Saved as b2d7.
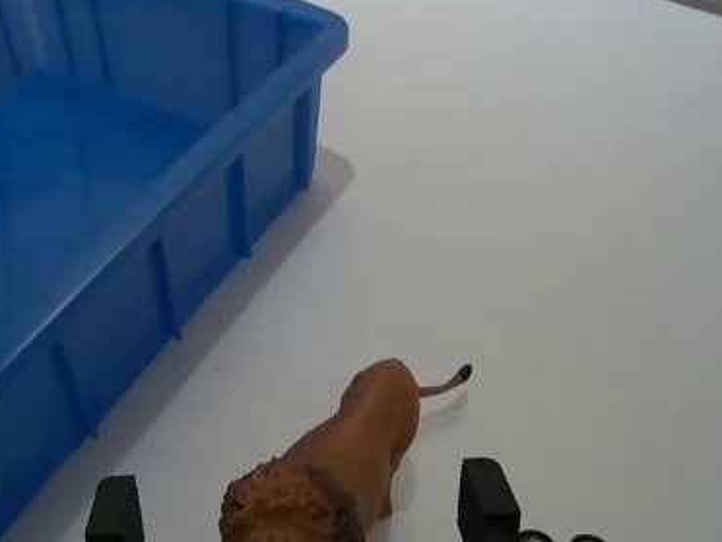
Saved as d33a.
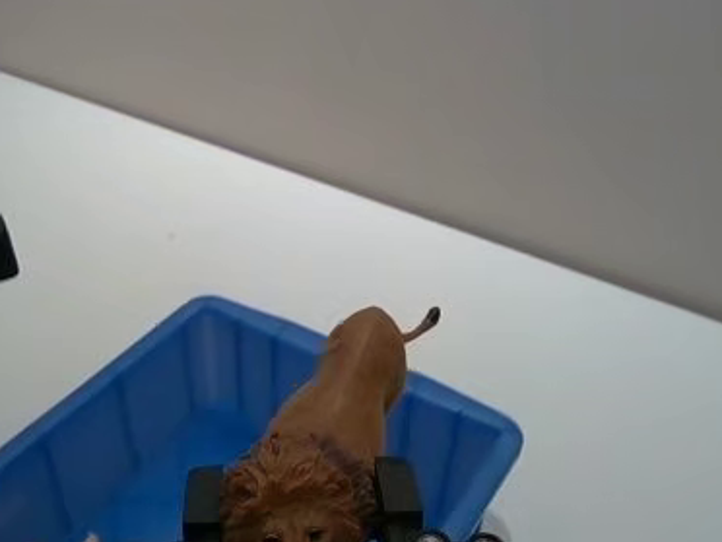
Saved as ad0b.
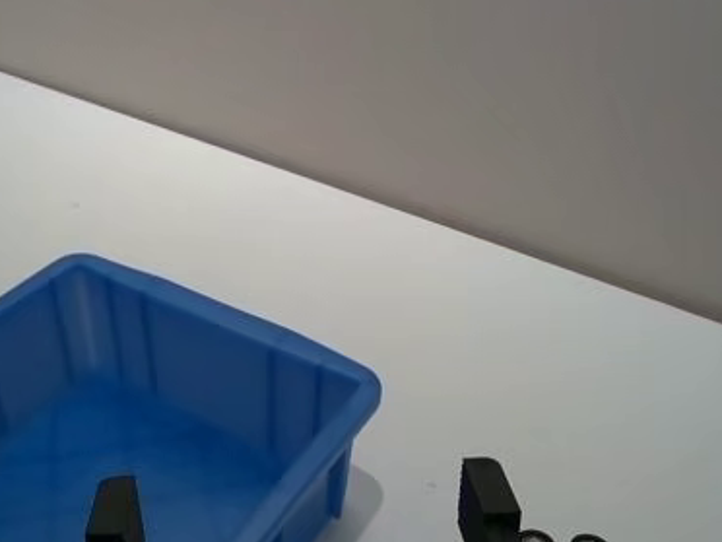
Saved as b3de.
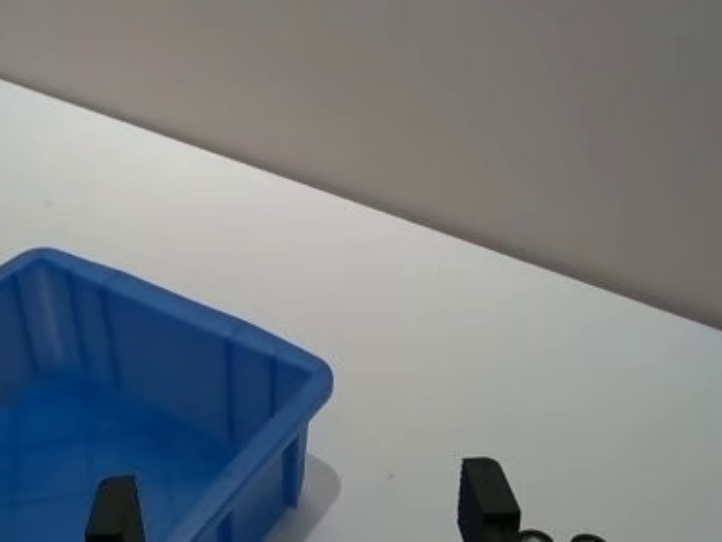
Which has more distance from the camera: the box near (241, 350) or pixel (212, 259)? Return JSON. {"value": "pixel (212, 259)"}
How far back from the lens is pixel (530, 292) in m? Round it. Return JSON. {"value_m": 0.51}
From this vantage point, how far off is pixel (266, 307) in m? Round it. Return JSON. {"value_m": 0.47}
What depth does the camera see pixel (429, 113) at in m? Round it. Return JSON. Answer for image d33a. {"value_m": 0.58}
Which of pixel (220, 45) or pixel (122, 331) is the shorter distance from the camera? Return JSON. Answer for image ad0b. {"value": "pixel (122, 331)"}
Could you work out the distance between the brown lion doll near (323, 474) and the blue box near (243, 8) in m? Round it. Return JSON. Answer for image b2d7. {"value_m": 0.20}
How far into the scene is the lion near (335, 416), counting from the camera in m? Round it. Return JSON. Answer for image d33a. {"value_m": 0.18}
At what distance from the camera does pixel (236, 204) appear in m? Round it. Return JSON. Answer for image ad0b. {"value_m": 0.57}
